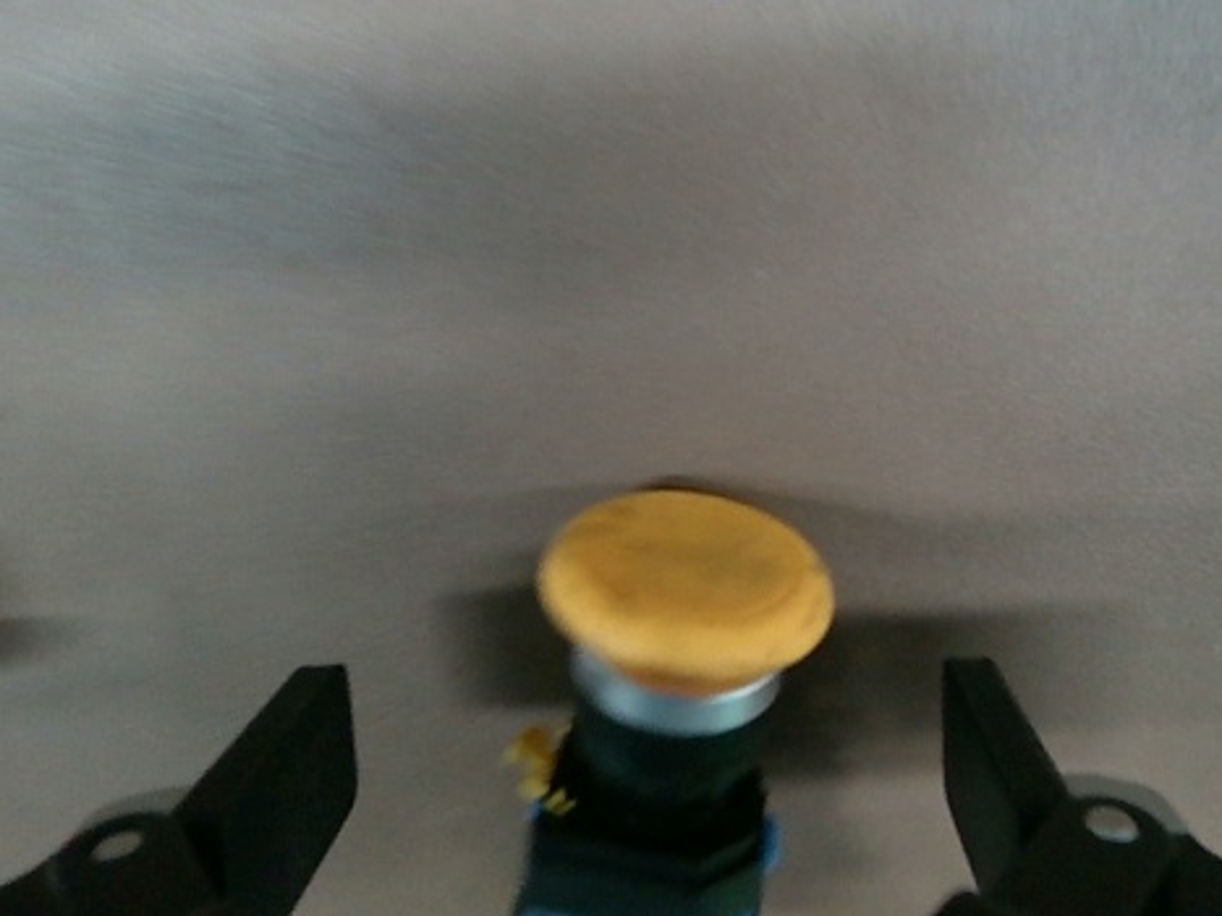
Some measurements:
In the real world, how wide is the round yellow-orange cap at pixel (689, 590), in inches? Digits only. 1.5
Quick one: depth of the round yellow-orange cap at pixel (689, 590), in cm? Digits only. 13.0
